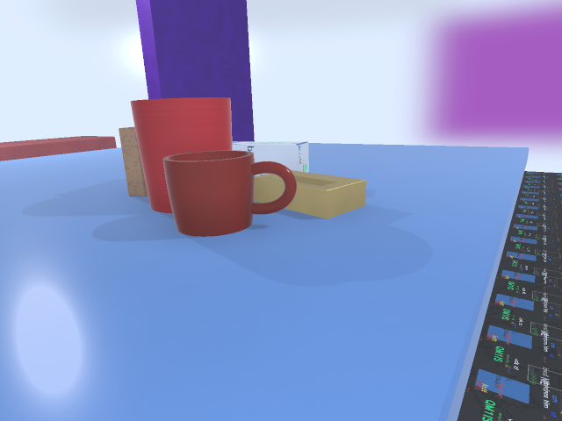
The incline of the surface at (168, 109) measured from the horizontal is 89 degrees.
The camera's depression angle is 15 degrees.
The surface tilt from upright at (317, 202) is 0 degrees.
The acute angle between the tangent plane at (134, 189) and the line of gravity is 0 degrees.
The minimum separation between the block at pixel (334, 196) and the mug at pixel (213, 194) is 1.2 inches.
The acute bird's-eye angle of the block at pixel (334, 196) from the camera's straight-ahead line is 42 degrees.
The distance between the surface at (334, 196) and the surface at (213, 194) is 4.3 inches.
